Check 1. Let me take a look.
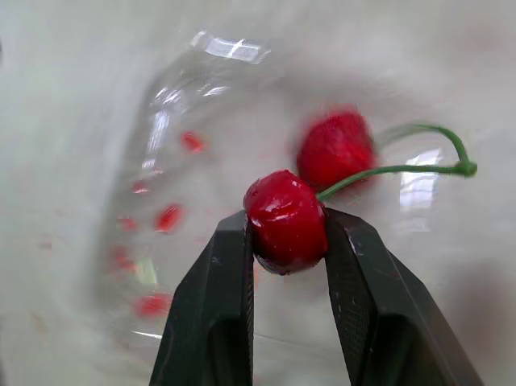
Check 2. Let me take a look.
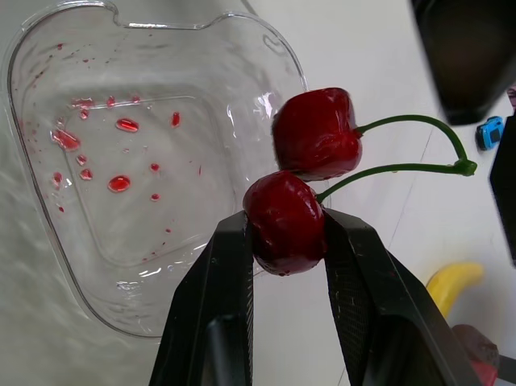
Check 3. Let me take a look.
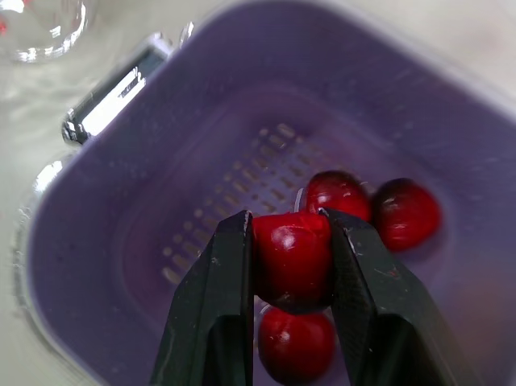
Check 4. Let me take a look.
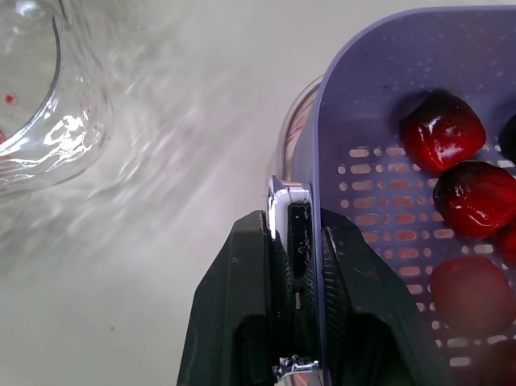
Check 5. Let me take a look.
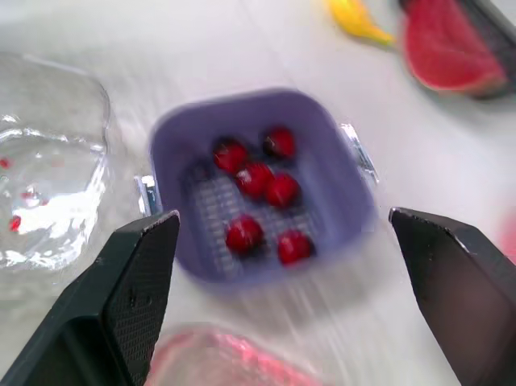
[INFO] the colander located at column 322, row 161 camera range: 28.0 cm
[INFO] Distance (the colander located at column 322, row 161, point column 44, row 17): 32.9 cm
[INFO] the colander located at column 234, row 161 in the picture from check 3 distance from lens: 16.7 cm
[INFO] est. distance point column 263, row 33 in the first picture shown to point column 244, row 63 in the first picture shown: 1.5 cm
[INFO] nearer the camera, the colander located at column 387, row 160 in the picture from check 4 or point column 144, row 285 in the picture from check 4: the colander located at column 387, row 160 in the picture from check 4
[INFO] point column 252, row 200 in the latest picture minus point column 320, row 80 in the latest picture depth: -6.4 cm
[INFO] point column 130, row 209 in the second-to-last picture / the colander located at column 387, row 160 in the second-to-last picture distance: 13.9 cm
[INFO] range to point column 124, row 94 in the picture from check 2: 19.8 cm
